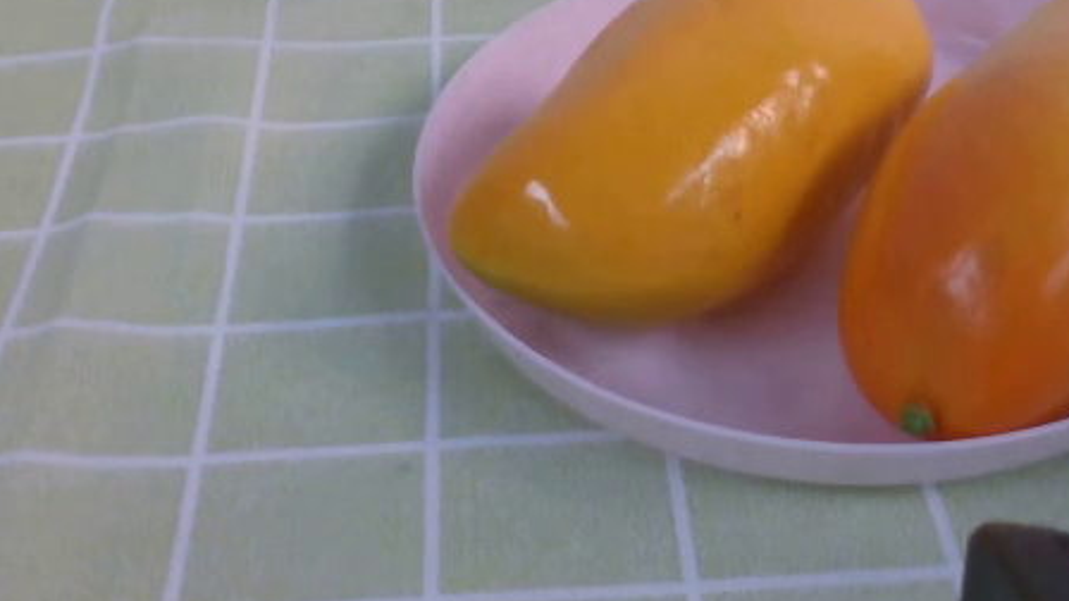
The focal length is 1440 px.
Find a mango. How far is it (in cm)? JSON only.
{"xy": [731, 110], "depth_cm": 27.8}
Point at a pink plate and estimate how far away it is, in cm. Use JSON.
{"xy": [748, 392], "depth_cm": 28.9}
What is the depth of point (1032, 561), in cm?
10.8
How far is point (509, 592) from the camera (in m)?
0.258
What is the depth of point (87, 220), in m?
0.346
